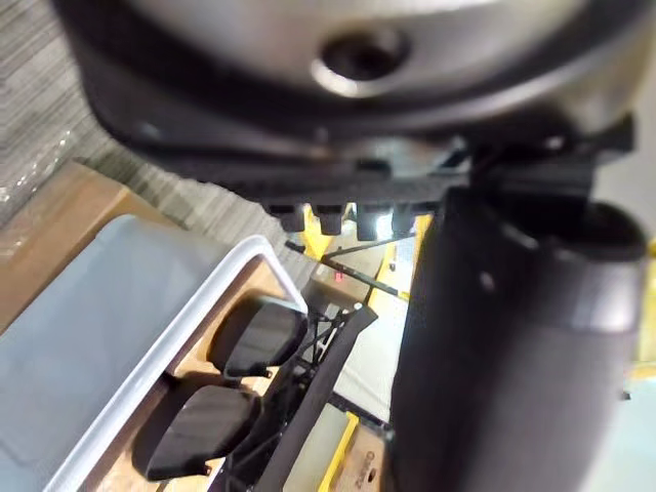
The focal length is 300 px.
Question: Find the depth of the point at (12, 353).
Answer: Around 48.7 centimetres.

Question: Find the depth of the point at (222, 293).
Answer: Around 49.5 centimetres.

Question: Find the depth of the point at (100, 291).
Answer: Around 49.8 centimetres.

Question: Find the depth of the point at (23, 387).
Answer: Around 45.0 centimetres.

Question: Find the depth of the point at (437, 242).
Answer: Around 5.8 centimetres.

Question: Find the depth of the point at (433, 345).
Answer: Around 5.9 centimetres.

